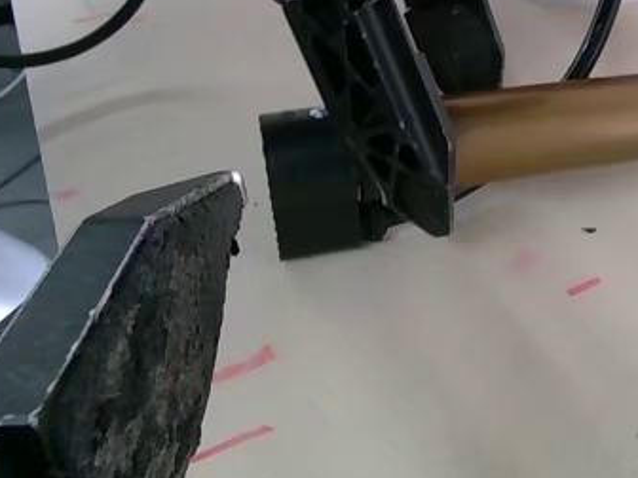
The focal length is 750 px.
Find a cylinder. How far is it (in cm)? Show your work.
Pixel: (528, 131)
Opposite edges: (616, 78), (627, 159)
Apparent span = sqrt((627 - 616)**2 + (159 - 78)**2) = 82 px
True span ~ 2.6 cm
Distance = focal length * true span / apparent span = 750 * 2.6 / 82 = 23.8 cm
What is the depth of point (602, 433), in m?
0.190
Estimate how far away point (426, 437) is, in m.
0.190
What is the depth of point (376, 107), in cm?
20.2
